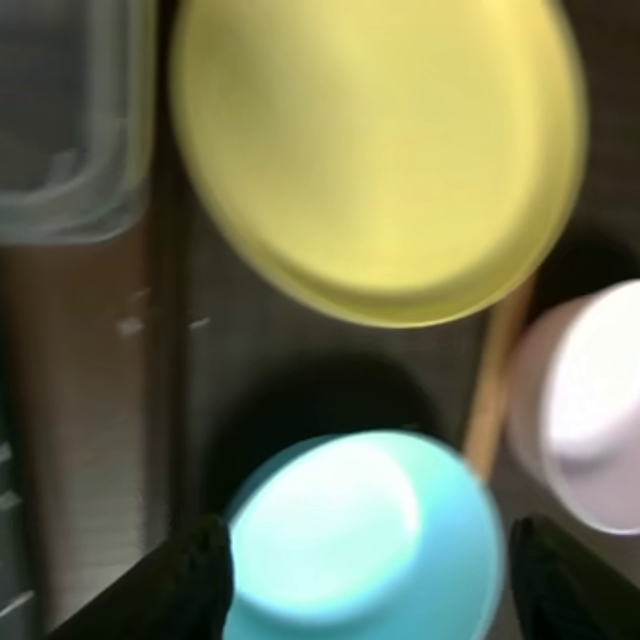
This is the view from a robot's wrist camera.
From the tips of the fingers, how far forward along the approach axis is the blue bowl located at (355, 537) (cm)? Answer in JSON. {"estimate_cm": 12.9}
